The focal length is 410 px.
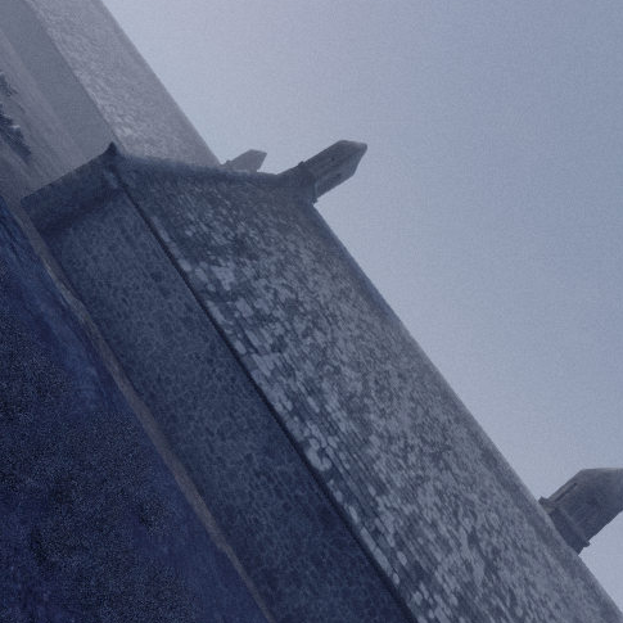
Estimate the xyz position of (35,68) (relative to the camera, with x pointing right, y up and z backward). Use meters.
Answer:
(-22.00, 19.44, -33.78)

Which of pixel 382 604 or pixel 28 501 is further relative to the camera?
pixel 382 604

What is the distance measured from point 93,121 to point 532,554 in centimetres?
3874

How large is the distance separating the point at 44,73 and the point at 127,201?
29994mm

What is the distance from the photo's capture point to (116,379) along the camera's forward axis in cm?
1092

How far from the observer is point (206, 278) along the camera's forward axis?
1279 cm

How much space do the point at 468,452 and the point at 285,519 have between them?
8.61m

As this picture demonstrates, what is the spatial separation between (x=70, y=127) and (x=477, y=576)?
38.2 metres

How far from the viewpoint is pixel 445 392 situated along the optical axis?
17652 mm

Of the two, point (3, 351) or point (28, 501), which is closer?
point (28, 501)

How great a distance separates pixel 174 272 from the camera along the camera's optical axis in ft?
41.2

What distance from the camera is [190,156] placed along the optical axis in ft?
120

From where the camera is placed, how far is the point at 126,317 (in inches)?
483

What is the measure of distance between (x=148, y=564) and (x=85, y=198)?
1061 centimetres

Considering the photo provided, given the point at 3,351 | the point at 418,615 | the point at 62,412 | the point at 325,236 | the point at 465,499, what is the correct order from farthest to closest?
the point at 325,236 > the point at 465,499 > the point at 418,615 > the point at 62,412 > the point at 3,351

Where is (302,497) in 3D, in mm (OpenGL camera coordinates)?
(-215, -4973, -11040)

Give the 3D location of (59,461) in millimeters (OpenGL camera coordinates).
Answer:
(-3734, -2234, -6309)

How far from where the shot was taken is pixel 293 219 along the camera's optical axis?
18.1 metres

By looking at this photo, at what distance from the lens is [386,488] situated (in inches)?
478

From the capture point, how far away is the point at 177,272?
41.4ft

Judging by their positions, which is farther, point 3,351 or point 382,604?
point 382,604

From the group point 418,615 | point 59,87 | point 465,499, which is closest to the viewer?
point 418,615

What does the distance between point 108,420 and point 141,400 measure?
354 centimetres
